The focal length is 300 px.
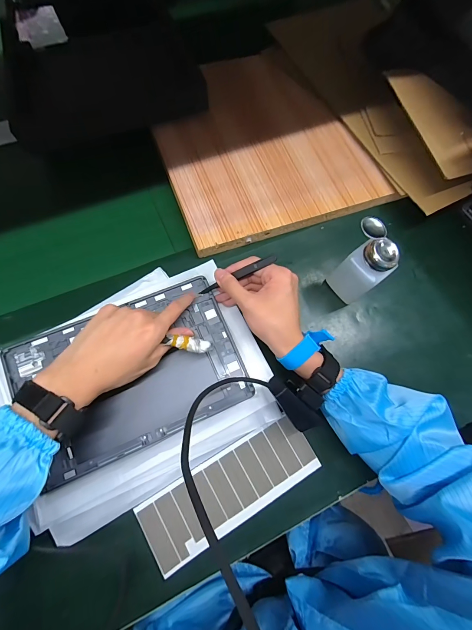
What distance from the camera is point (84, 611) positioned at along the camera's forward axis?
32.4cm

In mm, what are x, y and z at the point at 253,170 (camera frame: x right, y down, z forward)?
(28, -230, 481)

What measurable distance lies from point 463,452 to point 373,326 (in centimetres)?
18.5

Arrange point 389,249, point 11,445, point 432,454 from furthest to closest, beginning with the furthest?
point 389,249 → point 432,454 → point 11,445

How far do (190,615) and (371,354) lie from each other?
1.535ft

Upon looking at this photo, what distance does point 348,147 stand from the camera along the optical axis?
1.673 feet

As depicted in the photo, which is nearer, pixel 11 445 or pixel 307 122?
pixel 11 445

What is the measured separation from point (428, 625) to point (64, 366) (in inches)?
14.08

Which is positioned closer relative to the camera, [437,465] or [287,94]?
[437,465]

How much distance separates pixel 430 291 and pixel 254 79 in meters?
0.476

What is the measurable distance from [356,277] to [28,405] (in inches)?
15.06

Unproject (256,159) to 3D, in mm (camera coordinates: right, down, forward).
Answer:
(33, -252, 490)

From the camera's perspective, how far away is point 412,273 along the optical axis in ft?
1.572

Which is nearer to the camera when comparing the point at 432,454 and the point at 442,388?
the point at 432,454

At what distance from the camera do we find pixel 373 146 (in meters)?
0.504

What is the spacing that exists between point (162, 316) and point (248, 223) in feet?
0.692

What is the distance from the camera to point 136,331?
0.300m

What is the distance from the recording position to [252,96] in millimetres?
529

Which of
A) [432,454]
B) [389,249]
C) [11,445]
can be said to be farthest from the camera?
[389,249]

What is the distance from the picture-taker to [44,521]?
1.008 ft

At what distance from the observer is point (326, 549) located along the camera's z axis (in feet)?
1.448

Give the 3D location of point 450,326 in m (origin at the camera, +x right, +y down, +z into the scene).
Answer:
(0.328, 0.018, 0.462)

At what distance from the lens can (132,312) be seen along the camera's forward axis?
31.3cm
